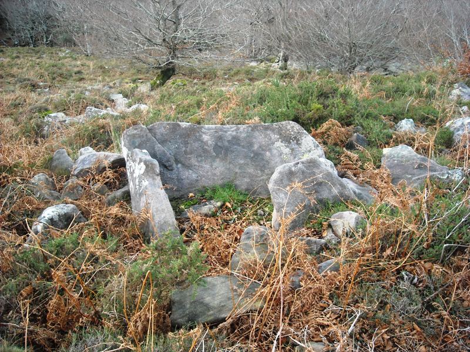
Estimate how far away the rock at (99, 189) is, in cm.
485.0
